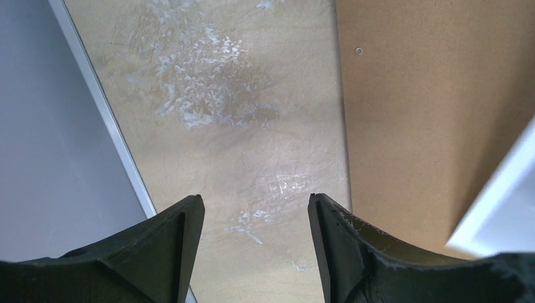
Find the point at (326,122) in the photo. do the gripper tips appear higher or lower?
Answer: lower
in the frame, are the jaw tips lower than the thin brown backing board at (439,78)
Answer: yes
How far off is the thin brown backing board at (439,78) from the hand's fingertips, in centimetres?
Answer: 15.1 centimetres
